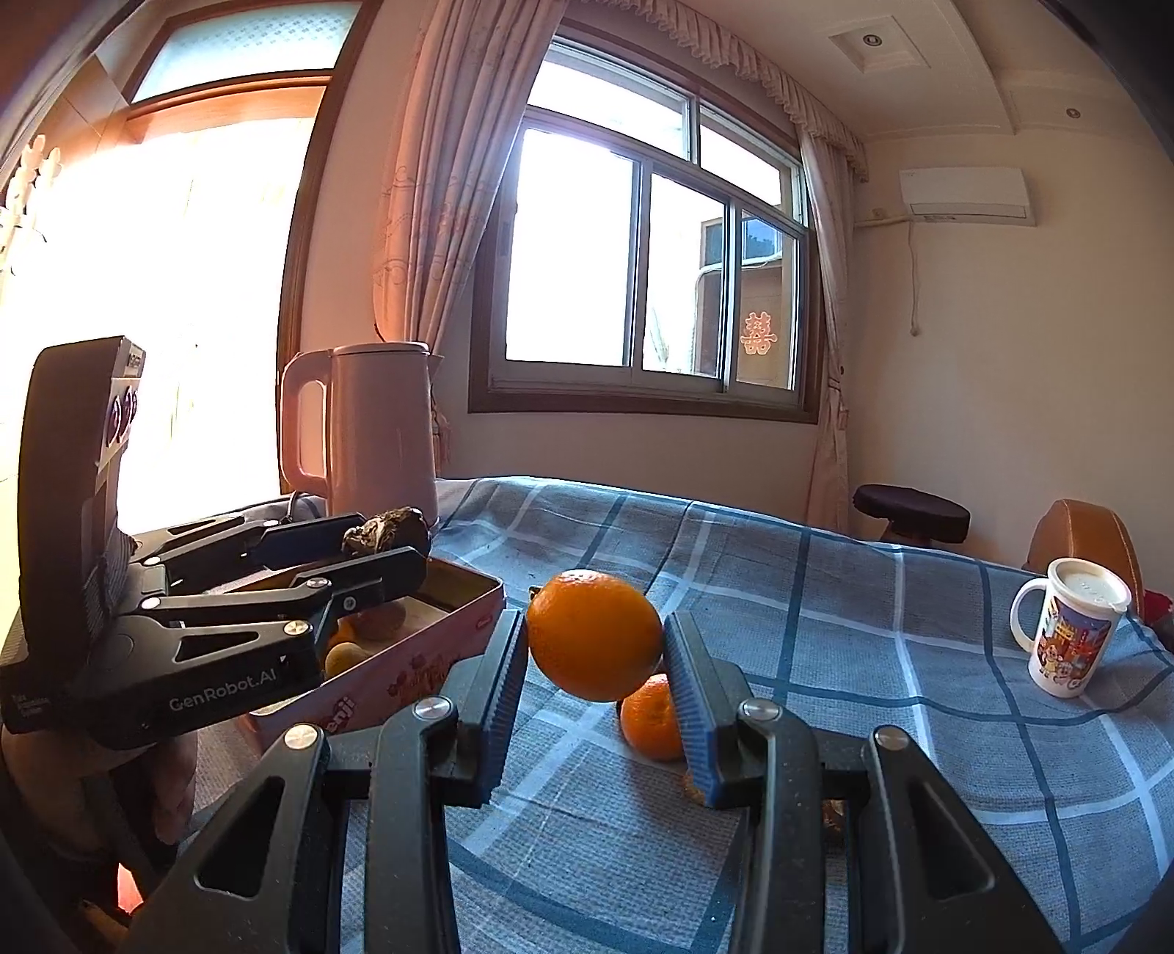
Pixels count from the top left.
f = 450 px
> Asked to hand over the right-hand one of the two as seen in the picture, which would you give, the pink kettle or the big orange located at [596, 637]?
A. the big orange
B. the pink kettle
A.
> If the arm reached for the image centre instead of the pink kettle, which way would it need to shift to reach the pink kettle, left or right?
A. right
B. left
B.
> First claim: the pink kettle is nearer the camera than the big orange located at [596, 637]. Second claim: the big orange located at [596, 637] is nearer the camera than the pink kettle. Which is false, the second claim or the first claim?
A. the first claim
B. the second claim
A.
> Would it be a mistake to say the big orange located at [596, 637] is farther from the camera than the pink kettle?
A. no
B. yes
B.
> If the photo were rotated 90 degrees clockwise, which would be further right: the big orange located at [596, 637] or the pink kettle?
A. the pink kettle
B. the big orange
A.
